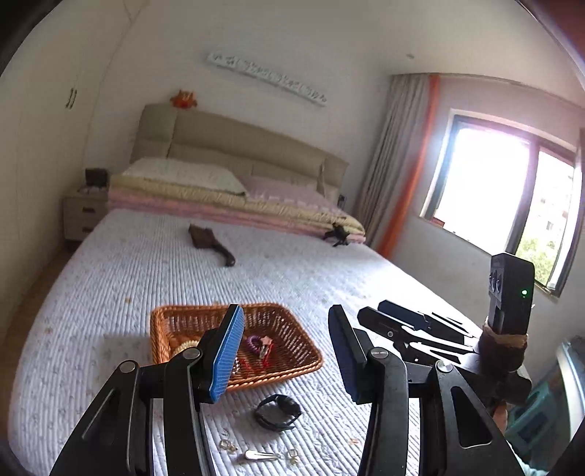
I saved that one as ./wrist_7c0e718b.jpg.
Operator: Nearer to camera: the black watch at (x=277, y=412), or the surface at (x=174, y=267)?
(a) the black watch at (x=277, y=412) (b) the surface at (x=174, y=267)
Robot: a
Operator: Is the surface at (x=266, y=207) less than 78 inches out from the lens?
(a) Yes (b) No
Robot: a
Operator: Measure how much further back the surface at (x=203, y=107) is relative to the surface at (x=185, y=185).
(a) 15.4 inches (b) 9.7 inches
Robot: a
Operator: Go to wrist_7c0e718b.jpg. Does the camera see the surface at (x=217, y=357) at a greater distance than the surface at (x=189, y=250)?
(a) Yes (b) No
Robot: b
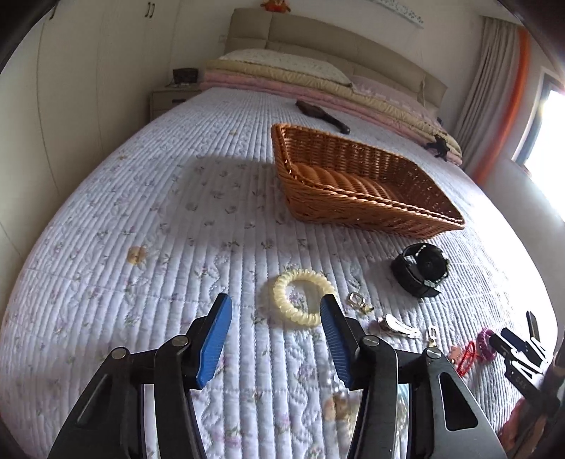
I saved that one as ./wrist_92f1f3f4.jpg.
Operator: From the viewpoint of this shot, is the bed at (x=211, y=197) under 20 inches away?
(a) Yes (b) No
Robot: a
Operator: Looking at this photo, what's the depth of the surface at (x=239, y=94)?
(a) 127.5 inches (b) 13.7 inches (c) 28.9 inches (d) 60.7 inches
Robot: c
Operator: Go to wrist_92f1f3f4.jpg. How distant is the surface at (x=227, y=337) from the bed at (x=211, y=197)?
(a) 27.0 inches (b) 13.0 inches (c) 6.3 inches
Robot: c
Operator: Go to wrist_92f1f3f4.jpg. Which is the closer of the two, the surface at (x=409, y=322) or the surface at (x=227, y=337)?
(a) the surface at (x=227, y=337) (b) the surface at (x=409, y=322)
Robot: a
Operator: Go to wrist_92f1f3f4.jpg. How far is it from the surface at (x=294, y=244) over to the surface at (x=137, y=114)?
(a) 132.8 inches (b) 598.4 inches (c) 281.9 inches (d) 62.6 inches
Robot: d
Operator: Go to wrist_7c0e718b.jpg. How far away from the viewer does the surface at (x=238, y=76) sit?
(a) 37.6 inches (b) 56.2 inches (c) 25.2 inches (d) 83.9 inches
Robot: b
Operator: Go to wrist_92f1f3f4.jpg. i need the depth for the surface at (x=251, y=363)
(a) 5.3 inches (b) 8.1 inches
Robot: a
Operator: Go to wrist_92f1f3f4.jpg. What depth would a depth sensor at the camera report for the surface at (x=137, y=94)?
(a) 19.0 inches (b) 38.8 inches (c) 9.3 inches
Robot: b
